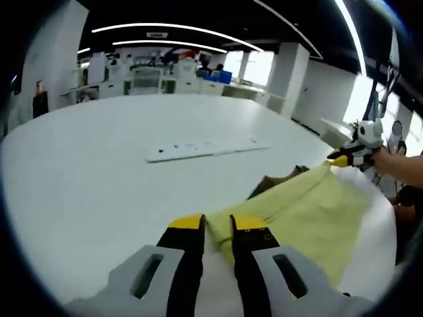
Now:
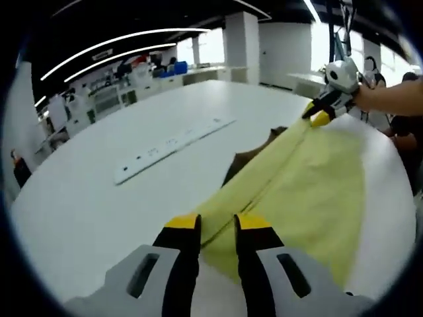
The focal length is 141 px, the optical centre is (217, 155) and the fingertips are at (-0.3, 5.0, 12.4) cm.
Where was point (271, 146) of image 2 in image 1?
[294, 179]
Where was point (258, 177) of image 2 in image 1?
[277, 202]
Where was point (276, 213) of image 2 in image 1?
[285, 234]
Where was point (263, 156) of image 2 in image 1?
[286, 186]
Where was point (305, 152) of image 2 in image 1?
[319, 194]
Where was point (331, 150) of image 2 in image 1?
[340, 200]
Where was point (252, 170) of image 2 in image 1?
[274, 194]
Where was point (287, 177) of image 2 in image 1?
[300, 209]
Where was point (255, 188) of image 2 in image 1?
[272, 210]
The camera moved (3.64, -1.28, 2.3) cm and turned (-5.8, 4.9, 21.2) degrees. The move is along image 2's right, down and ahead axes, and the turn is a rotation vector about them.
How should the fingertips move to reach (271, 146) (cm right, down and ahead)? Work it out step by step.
Match in image 1: (294, 179)
Lens distortion: too large to triangulate
Depth by eye ≈ 20.5 cm
Right of the camera ≈ 8.4 cm
Down from the camera ≈ -1.5 cm
Offset = (right, down, depth) - fingertips = (8.4, -1.5, 20.5) - (-0.3, 5.0, 12.4) = (8.7, -6.5, 8.1) cm
Between the fingers? no
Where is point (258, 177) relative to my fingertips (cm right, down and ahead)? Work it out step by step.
Match in image 1: (277, 202)
Lens distortion: too large to triangulate
Depth by eye ≈ 16.5 cm
Right of the camera ≈ 5.1 cm
Down from the camera ≈ 2.7 cm
Offset = (right, down, depth) - fingertips = (5.1, 2.7, 16.5) - (-0.3, 5.0, 12.4) = (5.4, -2.3, 4.1) cm
Between the fingers? no
